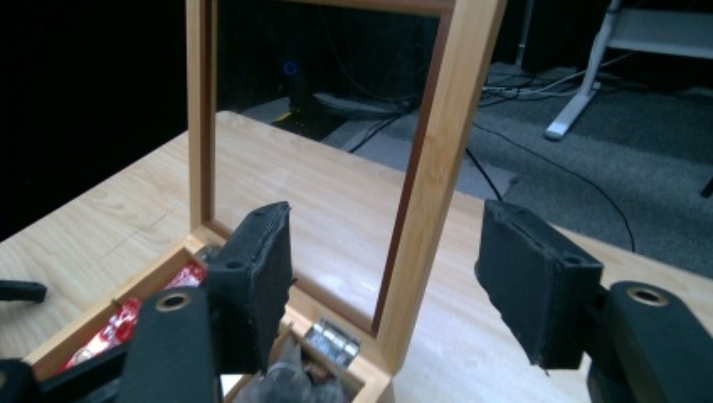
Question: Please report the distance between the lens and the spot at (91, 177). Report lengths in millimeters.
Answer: Somewhere near 1105 millimeters.

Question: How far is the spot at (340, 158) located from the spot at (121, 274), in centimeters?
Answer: Just about 32.7 centimeters.

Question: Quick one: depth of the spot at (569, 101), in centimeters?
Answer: Around 170.0 centimeters.

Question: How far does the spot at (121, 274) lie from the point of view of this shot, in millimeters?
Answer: The spot at (121, 274) sits about 410 millimeters away.

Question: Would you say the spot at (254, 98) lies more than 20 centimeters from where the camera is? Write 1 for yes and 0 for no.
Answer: 1

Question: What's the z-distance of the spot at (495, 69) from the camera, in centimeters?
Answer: It's about 200.7 centimeters away.

